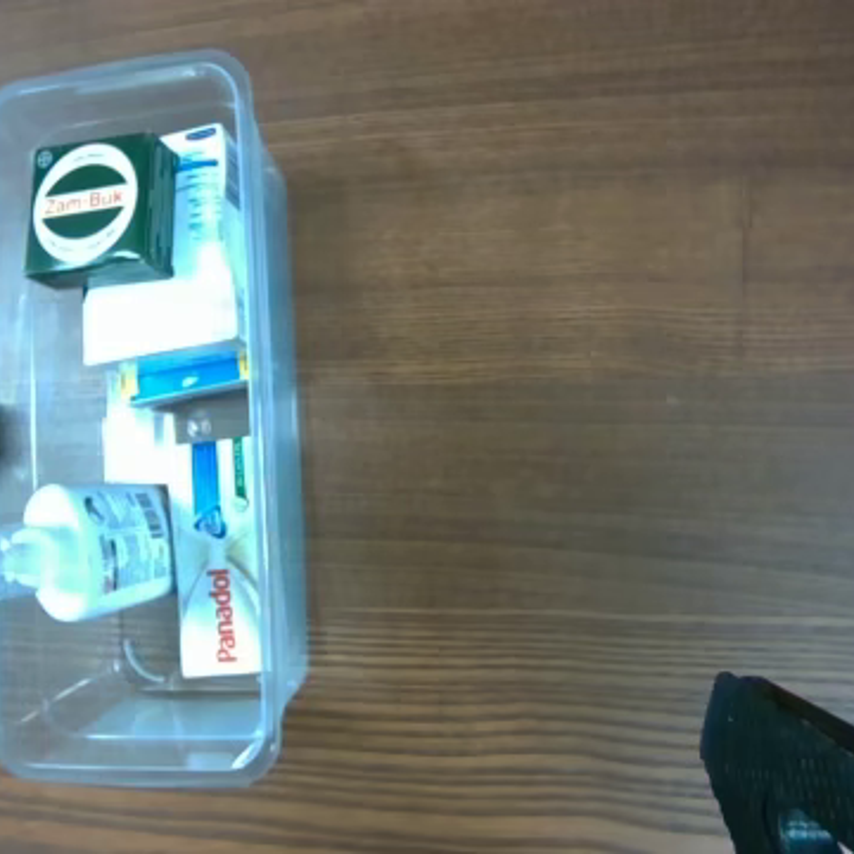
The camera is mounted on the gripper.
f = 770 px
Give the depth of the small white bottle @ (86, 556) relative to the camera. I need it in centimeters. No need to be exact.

34

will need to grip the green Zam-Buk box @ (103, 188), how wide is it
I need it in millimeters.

66

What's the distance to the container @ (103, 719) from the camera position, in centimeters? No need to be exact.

38

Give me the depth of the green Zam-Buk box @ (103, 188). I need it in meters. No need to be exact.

0.34

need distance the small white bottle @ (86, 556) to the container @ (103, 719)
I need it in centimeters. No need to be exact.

10

